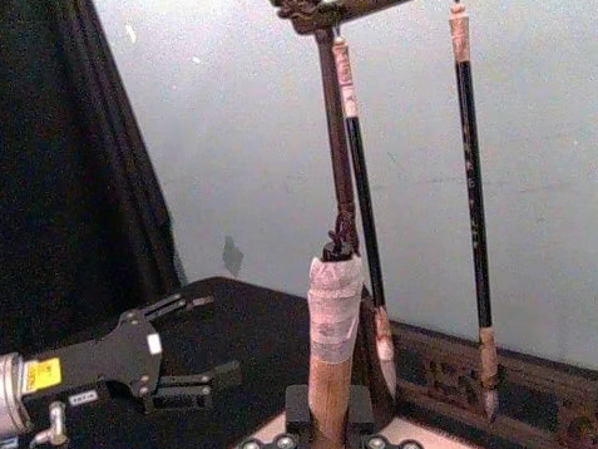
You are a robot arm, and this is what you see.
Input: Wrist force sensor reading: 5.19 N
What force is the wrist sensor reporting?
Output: 5.19 N
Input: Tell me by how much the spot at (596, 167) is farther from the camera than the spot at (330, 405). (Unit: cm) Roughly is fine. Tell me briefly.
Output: By about 25 cm.
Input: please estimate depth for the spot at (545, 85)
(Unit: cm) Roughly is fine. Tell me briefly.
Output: 40 cm from the camera.
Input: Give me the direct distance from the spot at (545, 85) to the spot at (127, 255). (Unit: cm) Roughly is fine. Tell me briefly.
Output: Close to 80 cm.
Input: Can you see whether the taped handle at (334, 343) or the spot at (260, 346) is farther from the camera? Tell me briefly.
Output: The spot at (260, 346), it's more distant.
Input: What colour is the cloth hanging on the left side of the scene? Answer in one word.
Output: Black
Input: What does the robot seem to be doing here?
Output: It seems to be handling a brush at a stand where other brushes hang.
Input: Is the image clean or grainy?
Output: Grainy and slightly soft
